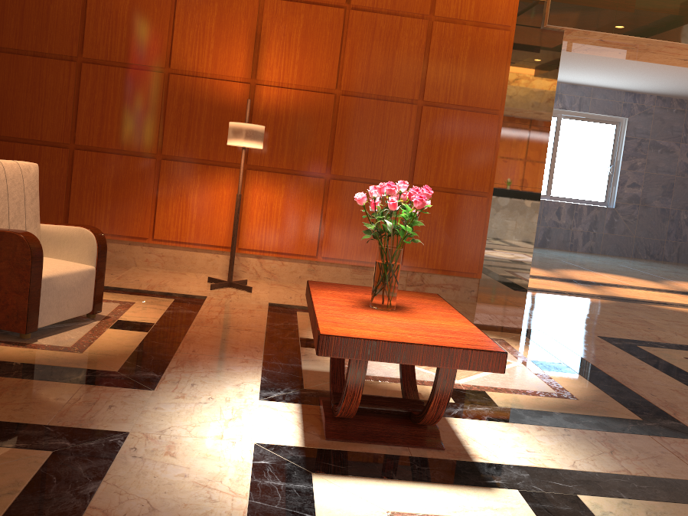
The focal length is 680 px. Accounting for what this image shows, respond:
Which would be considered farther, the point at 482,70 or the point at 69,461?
the point at 482,70

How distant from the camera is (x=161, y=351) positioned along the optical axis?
3.89m

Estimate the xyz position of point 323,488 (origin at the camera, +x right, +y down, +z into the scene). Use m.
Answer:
(-0.08, 0.83, 2.50)

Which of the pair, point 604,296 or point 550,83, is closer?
point 550,83

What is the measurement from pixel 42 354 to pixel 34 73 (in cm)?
357

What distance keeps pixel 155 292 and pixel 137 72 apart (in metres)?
2.17

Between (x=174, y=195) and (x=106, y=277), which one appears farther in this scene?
(x=174, y=195)

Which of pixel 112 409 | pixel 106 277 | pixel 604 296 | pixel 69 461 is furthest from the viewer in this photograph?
pixel 604 296

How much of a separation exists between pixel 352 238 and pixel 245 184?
45.2 inches

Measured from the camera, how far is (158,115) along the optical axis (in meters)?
6.23

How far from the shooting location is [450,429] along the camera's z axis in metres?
3.24

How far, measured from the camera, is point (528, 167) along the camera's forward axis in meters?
6.65

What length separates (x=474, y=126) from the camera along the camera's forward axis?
21.4ft

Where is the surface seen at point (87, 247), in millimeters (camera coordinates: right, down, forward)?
(-1633, -66, 4285)

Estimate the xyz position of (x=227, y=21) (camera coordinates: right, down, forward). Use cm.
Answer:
(-108, -220, 616)

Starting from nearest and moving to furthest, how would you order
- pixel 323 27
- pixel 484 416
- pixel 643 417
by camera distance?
pixel 484 416, pixel 643 417, pixel 323 27

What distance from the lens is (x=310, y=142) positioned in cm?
639

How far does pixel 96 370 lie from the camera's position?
342 centimetres

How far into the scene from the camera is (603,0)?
21.0 ft

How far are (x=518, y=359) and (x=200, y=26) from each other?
13.3 ft

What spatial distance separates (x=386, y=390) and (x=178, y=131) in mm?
3659

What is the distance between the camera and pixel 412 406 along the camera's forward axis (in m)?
3.16

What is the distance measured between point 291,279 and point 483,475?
4.03 metres
